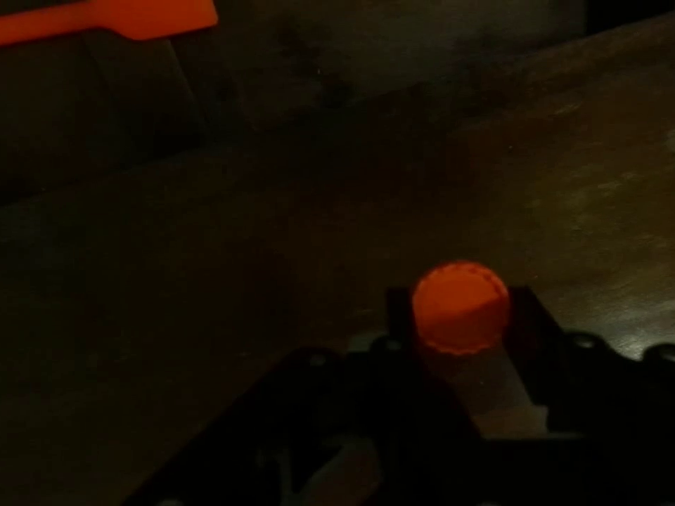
Q: please estimate depth for the orange block at pixel (461, 303)
[inches] Reply in plain English.
A: Roughly 6.4 inches.
Q: How much distance separates the camera from the point at (174, 169)? [inches] Reply in plain English.
A: About 14.1 inches from the camera.
Q: What's the depth to the point at (161, 230)? [inches] Reply in plain English.
A: The depth is 14.0 inches.
Q: how far away is the point at (669, 131) from the camera in this shot
[inches] Reply in plain English.
A: The camera is 13.2 inches from the point at (669, 131).
Q: Can you tell how far the point at (61, 119) is from the camera? [inches] Reply in plain English.
A: Somewhere near 18.7 inches.
